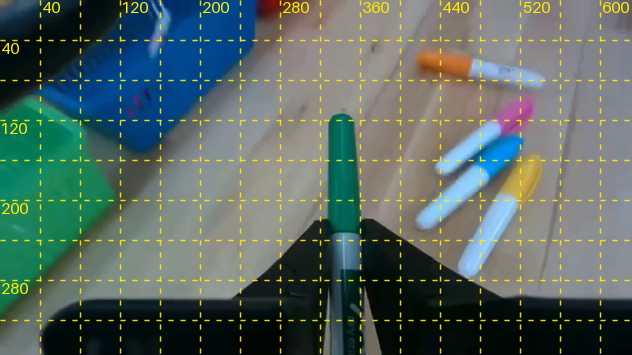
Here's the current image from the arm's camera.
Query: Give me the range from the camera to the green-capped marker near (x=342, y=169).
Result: 10.8 centimetres
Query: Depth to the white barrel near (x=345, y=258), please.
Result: 9.3 centimetres
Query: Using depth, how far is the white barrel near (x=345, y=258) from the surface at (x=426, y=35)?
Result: 23.5 centimetres
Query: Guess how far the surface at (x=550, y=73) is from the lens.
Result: 23.4 centimetres
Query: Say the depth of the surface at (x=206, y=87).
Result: 22.9 centimetres
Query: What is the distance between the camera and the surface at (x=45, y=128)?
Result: 15.2 centimetres
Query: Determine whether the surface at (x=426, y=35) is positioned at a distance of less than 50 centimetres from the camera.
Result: yes
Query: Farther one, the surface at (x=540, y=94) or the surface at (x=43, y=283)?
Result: the surface at (x=540, y=94)
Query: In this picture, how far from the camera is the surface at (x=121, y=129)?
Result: 17.9 centimetres
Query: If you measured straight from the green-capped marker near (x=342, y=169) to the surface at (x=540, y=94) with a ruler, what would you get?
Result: 19.7 centimetres
